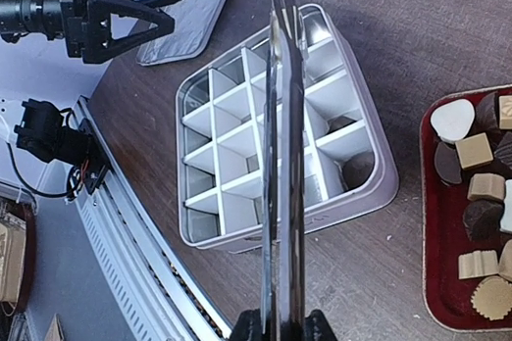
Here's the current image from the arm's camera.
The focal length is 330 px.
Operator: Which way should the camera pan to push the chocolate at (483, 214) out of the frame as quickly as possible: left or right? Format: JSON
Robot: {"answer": "left"}
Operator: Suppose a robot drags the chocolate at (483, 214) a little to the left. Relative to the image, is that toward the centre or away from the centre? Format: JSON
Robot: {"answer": "toward the centre"}
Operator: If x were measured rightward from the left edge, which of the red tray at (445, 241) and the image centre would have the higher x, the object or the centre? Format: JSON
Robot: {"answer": "the object"}
